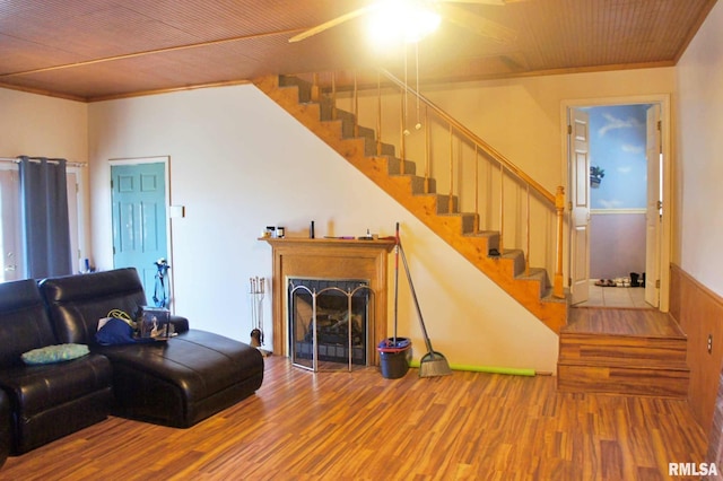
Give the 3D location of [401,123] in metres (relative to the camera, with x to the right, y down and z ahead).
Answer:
(0.38, -1.10, 5.52)

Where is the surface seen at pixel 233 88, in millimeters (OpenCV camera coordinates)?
(-1260, -1493, 5758)

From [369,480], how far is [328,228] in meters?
2.80

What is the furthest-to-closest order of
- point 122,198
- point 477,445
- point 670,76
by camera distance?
point 122,198, point 670,76, point 477,445

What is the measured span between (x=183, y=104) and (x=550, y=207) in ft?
12.4

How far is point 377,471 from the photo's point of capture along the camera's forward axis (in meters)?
3.18

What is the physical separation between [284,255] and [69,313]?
1.98 m

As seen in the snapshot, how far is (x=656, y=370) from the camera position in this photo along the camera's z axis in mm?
4285

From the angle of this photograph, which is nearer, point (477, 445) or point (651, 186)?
point (477, 445)

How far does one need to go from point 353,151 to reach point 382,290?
1279 mm

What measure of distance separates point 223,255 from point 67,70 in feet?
7.27

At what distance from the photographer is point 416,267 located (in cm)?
514

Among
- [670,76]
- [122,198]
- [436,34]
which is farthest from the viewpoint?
[122,198]

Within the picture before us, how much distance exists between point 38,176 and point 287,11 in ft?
12.1

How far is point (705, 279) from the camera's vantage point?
12.6ft

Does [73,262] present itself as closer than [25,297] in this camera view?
No

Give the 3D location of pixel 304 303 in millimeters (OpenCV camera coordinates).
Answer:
(-544, 598, 5590)

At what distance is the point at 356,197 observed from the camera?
5.34m

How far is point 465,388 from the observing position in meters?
4.56

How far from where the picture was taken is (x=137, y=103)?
6.32 metres

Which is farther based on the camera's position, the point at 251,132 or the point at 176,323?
the point at 251,132

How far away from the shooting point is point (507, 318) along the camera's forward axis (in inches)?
192

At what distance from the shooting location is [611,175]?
304 inches
